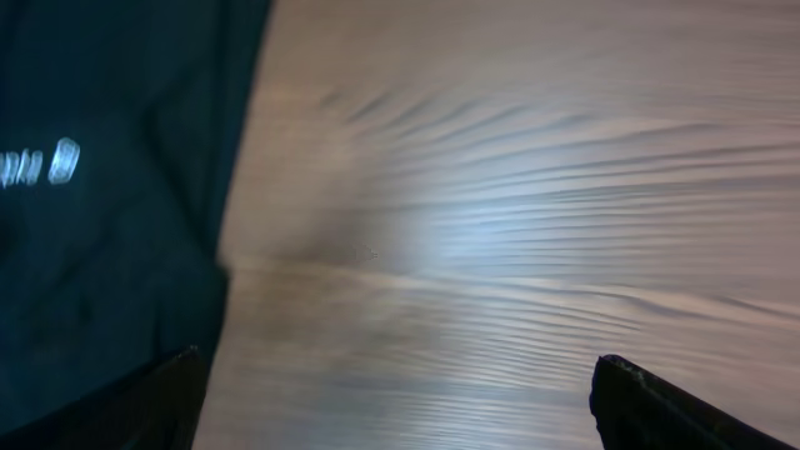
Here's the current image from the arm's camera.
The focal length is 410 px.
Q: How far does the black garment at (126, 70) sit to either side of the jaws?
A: Roughly 19 centimeters to the left for the black garment at (126, 70).
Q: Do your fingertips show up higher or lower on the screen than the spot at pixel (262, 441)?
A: The fingertips are higher in the image.
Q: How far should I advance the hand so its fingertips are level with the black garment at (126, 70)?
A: That'd be 22 centimeters.
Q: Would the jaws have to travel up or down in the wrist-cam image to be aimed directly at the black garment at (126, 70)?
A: Up, in the image.
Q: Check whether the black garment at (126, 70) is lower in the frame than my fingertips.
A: No.
